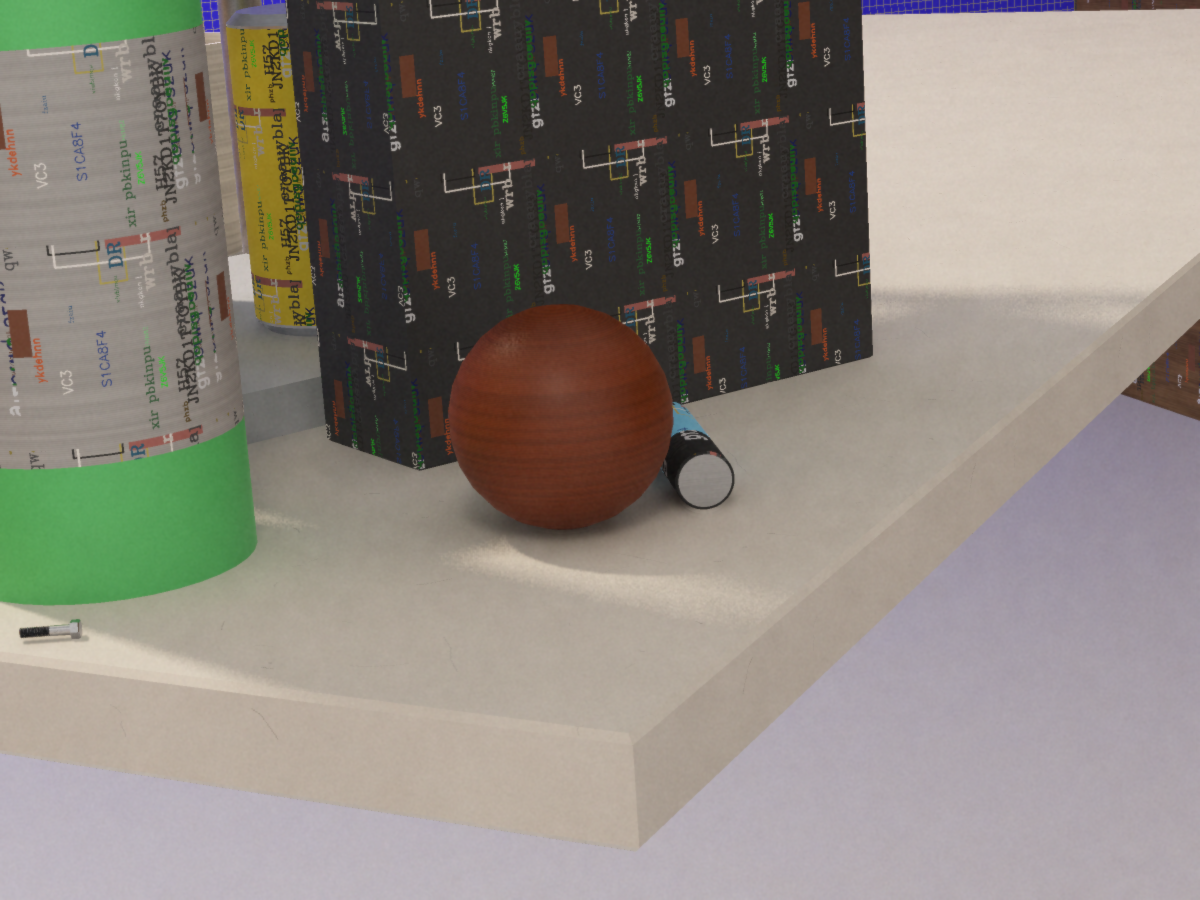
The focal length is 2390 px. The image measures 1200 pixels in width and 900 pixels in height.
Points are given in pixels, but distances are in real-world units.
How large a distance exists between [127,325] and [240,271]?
39.9 cm

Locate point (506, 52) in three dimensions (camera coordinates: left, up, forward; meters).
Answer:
(0.030, 0.129, 0.776)

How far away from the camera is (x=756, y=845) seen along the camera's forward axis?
8.199ft

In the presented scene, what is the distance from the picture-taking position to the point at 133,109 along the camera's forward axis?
0.646 metres

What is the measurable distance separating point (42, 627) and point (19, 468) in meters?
0.048

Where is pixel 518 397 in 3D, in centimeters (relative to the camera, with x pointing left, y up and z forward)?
(2.3, 1.5, 67.8)

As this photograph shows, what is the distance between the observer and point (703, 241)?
2.755 ft

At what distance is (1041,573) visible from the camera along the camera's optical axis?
3.284m

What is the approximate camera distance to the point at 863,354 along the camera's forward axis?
896 millimetres

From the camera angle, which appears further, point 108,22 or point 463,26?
point 463,26

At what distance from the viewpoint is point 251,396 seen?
2.724 ft

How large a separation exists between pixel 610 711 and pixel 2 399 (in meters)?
0.205

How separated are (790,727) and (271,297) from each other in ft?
6.441

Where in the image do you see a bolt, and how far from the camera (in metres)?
(54, 630), 0.643 metres

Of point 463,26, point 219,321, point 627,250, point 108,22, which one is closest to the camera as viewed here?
point 108,22

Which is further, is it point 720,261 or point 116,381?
point 720,261

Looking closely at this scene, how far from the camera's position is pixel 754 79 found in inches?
33.10

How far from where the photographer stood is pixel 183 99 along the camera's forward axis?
0.660 metres
